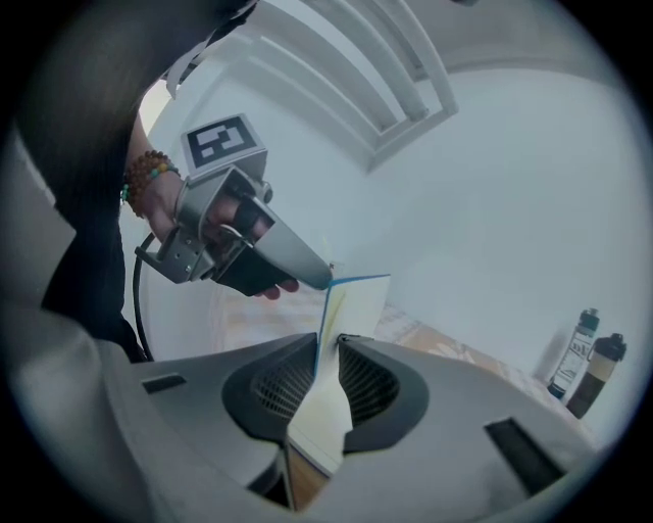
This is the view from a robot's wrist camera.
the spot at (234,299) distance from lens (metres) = 0.286
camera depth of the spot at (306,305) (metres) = 0.384
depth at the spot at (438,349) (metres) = 0.321
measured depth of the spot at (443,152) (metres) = 0.564
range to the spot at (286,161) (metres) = 0.604
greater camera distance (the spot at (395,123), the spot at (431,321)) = spot at (395,123)
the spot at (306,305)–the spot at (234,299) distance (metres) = 0.175
